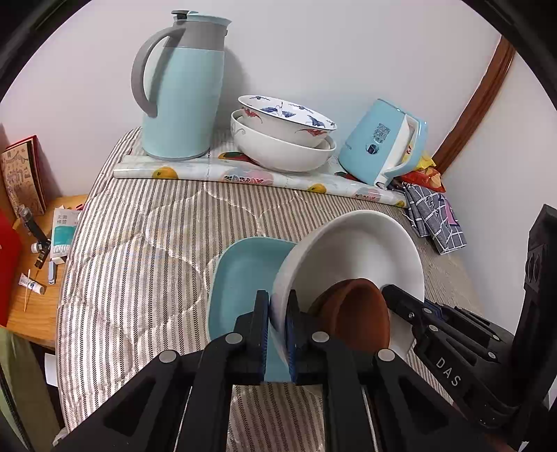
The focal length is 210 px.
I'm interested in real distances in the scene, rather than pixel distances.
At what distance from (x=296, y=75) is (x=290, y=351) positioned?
18.54 inches

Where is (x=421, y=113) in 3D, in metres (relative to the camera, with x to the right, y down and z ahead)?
(0.452, -0.395, 0.454)

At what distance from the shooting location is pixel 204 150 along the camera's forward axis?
1.075 ft

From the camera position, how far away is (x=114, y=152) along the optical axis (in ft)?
0.892

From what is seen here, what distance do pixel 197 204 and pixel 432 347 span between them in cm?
28.6

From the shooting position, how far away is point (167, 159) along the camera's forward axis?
29.1 cm

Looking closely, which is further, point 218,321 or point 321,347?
point 218,321

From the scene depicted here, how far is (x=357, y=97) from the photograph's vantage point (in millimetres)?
403

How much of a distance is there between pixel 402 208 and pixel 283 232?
1.216ft

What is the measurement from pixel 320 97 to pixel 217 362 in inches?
20.05

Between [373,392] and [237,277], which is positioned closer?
[373,392]

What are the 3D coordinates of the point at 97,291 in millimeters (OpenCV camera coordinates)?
(-183, 52, 160)

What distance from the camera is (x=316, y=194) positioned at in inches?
14.46

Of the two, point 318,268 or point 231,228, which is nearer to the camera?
point 318,268

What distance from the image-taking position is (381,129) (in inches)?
14.33

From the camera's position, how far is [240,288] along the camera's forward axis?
0.212 meters

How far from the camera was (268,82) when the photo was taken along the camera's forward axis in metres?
0.345

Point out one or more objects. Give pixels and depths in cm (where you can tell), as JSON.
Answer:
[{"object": "wooden side table", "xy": [35, 306]}, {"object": "blue kettle", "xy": [383, 142], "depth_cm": 37.5}, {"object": "white deep plate", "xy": [352, 250], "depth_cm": 15.5}, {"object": "pale blue square plate", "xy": [236, 278], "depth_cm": 21.6}, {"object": "fruit-print mat", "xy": [243, 173], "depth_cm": 30.3}, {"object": "checked cloth", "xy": [434, 216]}]
